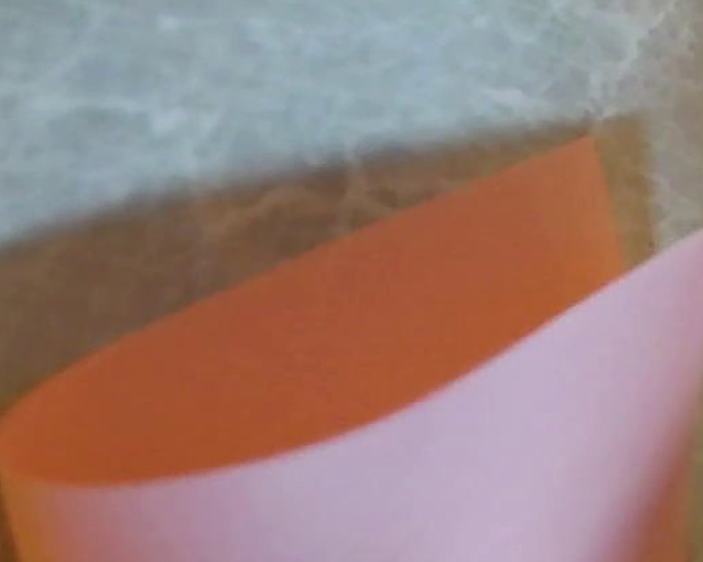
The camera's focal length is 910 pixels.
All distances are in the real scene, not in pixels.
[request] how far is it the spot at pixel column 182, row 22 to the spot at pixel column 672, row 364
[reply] about 8.8cm
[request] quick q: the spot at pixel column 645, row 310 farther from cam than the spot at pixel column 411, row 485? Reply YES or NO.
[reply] YES
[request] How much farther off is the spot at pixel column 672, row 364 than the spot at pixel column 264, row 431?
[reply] about 4.8cm
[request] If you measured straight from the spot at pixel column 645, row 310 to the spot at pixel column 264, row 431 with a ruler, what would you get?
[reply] about 6.6cm
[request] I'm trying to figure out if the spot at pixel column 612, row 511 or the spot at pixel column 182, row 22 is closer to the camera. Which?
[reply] the spot at pixel column 182, row 22
